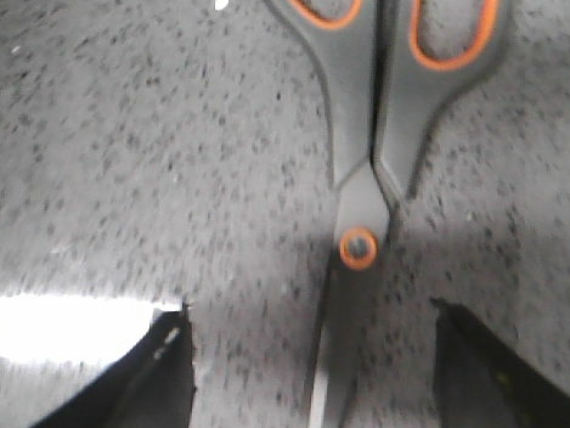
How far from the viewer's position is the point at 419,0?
177 mm

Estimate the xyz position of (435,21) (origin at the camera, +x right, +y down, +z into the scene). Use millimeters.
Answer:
(47, -60, 181)

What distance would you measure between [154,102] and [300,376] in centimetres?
9.5

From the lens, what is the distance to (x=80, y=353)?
0.185 meters

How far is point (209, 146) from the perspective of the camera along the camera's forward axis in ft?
0.608

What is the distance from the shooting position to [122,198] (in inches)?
7.33

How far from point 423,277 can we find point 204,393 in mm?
75

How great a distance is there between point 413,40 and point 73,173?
0.111 metres

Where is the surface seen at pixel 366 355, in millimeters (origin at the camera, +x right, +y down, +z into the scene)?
(25, 43, 182)

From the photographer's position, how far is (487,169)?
182 millimetres

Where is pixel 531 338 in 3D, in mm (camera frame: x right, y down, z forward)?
(75, 38, 180)

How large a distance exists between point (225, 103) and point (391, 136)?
0.053 m

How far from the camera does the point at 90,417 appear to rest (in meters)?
0.080

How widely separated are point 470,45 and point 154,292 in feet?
0.398

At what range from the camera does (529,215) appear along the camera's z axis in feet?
0.594

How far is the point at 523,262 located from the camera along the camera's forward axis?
0.181 m

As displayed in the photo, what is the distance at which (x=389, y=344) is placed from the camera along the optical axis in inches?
7.16

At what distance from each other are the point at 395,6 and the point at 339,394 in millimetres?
117
